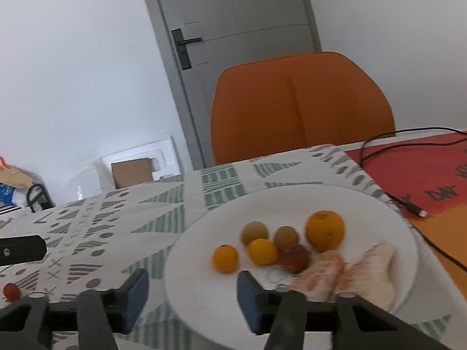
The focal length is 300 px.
> A robot must reject the incorrect claim about distance to the camera. Which does it reject: the small orange fruit at (226, 257) is nearer or the doorway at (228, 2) is nearer?
(A) the small orange fruit is nearer (B) the doorway is nearer
(B) the doorway is nearer
> Starting your eye at the red fruit at (11, 291) in the image and moving it to the doorway, does your gaze move left or right?
(A) right (B) left
(A) right
> In a pixel editor, which arrow, left or right, would you hold to drag a marker placed on the doorway over to the red fruit at (11, 291)?
(A) left (B) right
(A) left
> If a printer prints this photo starting from its top edge, which of the doorway or the small orange fruit at (226, 257) gets printed first?
(A) the doorway (B) the small orange fruit
(A) the doorway
> If the arm drove the camera straight at either of the doorway or the red fruit at (11, 291) at the same speed, which would leave less time to stop before impact?
(A) the doorway (B) the red fruit
(B) the red fruit
